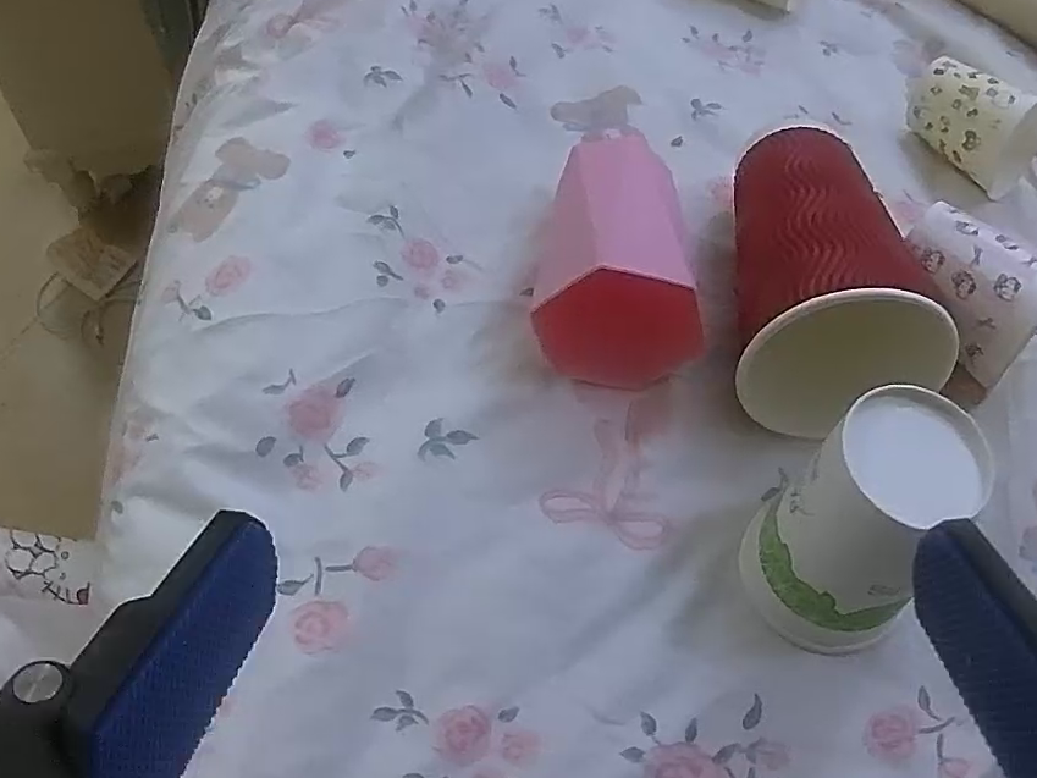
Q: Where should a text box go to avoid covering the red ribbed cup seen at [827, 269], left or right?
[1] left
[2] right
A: 1
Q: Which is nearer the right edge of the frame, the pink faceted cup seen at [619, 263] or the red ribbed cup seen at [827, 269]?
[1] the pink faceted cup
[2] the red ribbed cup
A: 2
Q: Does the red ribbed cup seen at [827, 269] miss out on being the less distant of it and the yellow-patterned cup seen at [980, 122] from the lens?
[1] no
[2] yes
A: 1
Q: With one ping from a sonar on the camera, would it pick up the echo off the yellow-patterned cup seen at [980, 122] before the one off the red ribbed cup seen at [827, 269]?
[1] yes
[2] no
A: 2
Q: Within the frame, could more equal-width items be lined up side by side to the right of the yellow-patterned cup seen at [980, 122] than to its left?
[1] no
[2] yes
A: 1
